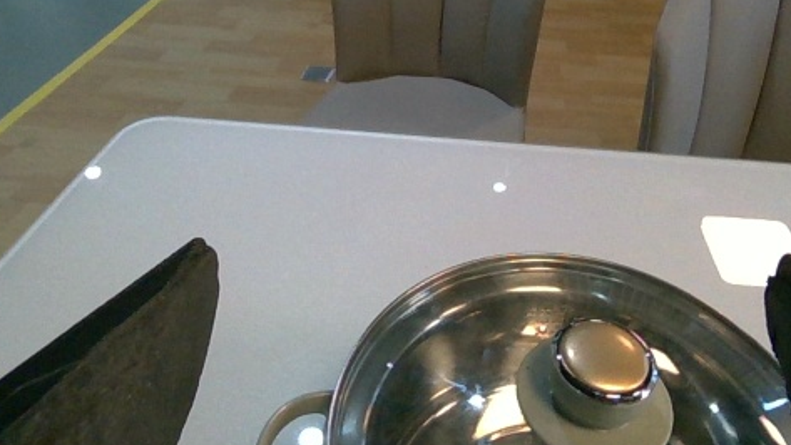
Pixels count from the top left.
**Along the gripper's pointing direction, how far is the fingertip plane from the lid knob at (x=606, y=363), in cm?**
12.0 centimeters from the fingertips.

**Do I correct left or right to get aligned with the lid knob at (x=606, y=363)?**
Looks like right.

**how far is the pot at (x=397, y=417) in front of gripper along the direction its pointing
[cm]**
Close to 15.7 centimeters.

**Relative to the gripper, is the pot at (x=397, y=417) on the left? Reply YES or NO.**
YES.

